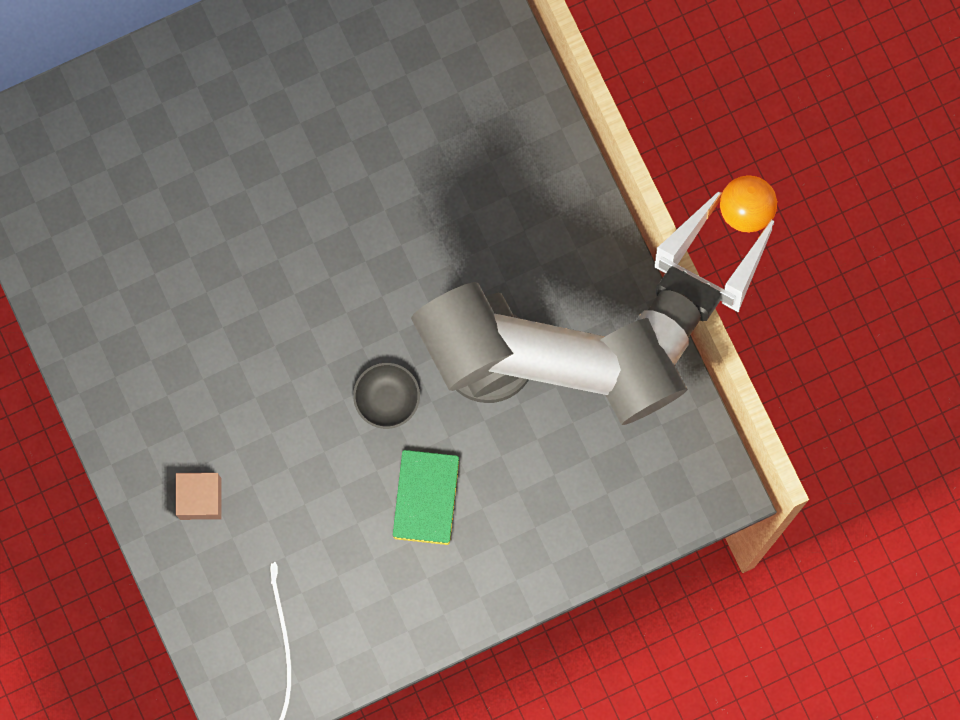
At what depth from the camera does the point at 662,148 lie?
4.92 meters

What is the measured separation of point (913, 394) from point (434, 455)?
109.0 cm

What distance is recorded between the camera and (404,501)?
13.224 feet

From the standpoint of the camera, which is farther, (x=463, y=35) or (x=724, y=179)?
(x=724, y=179)

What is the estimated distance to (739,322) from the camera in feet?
15.99

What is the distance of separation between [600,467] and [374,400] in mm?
303

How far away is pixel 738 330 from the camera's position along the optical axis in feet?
15.98

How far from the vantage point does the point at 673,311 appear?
3.90 metres

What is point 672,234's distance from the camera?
3.97 metres

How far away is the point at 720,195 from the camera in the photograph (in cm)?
401.2

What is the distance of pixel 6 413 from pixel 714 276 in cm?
110.7

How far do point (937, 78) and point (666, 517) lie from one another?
3.894 feet

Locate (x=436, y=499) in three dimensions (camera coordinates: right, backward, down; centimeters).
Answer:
(-5.5, -403.1, 17.7)

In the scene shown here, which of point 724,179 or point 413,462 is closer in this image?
point 413,462

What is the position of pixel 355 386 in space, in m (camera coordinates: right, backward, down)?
(-0.159, -4.056, 0.034)

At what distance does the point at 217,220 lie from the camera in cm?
412.0

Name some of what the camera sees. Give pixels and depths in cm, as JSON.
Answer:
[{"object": "cube", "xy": [198, 496], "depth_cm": 400.9}]

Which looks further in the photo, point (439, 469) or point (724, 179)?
point (724, 179)
